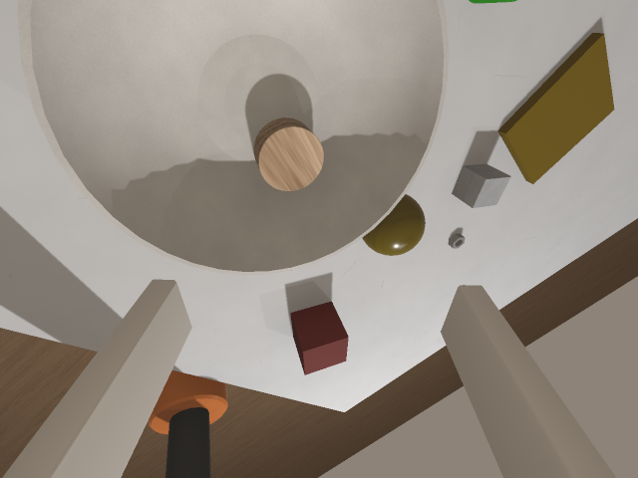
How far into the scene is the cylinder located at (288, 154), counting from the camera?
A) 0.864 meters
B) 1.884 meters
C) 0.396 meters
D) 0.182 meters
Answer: D
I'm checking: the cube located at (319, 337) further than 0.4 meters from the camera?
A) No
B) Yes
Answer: A
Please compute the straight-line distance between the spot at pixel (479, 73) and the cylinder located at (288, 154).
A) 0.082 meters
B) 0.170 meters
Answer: B
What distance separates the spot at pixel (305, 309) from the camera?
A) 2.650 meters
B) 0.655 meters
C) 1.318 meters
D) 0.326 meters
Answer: D
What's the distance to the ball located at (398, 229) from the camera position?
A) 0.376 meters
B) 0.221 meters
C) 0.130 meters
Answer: B
